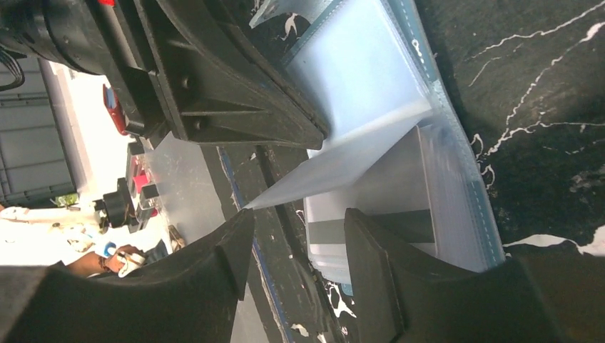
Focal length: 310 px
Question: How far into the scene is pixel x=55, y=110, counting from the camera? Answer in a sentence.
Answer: The depth is 77.6 in.

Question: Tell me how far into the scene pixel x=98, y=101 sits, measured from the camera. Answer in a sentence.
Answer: The camera is 82.7 in from pixel x=98, y=101.

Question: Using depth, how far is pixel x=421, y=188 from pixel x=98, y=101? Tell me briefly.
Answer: About 98.6 in, straight-line.

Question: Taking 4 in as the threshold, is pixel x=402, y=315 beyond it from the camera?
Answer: no

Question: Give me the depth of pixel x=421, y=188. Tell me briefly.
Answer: Roughly 4.8 in from the viewpoint.

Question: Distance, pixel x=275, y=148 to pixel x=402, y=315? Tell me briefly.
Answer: Just about 7.8 in.

